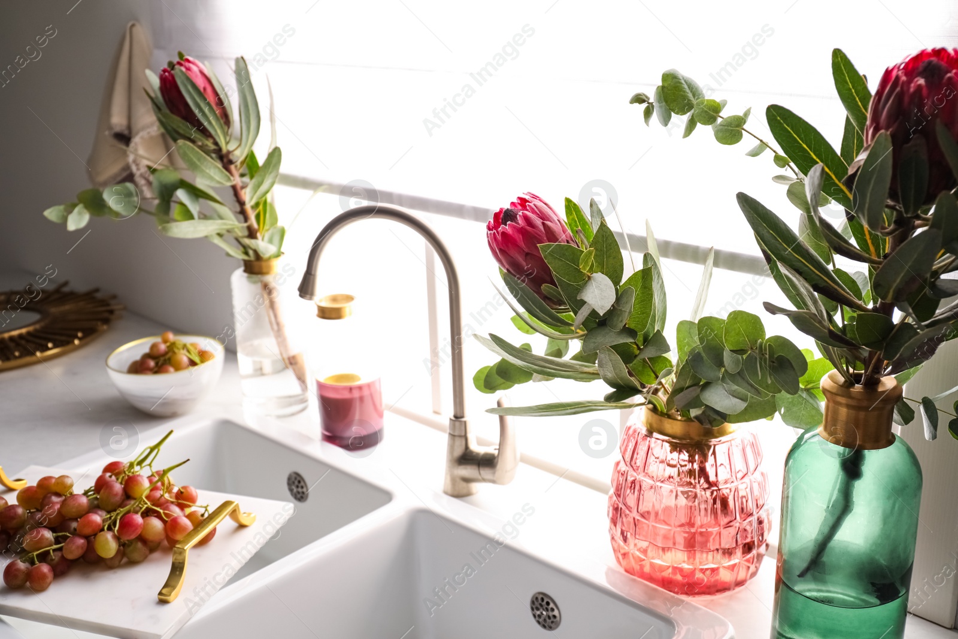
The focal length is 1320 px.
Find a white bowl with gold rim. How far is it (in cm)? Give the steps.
Pixel: (165, 383)
Edge pixels: (110, 379), (223, 371)
Span in the image = sqrt((223 - 110)^2 + (379 - 371)^2) = 113 px
True span ≈ 15.6 cm
Distance = focal length * true span / span in the image = 1320 * 15.6 / 113 = 182.2 cm
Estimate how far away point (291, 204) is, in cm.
198.3
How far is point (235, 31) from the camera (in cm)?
191.1
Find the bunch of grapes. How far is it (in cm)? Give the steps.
Pixel: (170, 356)
Edge pixels: (127, 367), (211, 351)
Span in the image = sqrt((211 - 127)^2 + (367 - 351)^2) = 86 px
True span ≈ 12.0 cm
Distance = focal length * true span / span in the image = 1320 * 12.0 / 86 = 184.2 cm
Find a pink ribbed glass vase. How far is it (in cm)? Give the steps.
Pixel: (689, 505)
Edge pixels: (660, 415), (716, 593)
Span in the image = sqrt((716 - 660)^2 + (593 - 415)^2) = 187 px
True span ≈ 19.6 cm
Distance = focal length * true span / span in the image = 1320 * 19.6 / 187 = 138.4 cm
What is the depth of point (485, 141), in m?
1.653
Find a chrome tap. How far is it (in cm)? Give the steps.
Pixel: (460, 434)
Edge pixels: (357, 207), (497, 483)
Span in the image = sqrt((497 - 357)^2 + (483 - 207)^2) = 309 px
True span ≈ 37.5 cm
Distance = focal length * true span / span in the image = 1320 * 37.5 / 309 = 160.2 cm
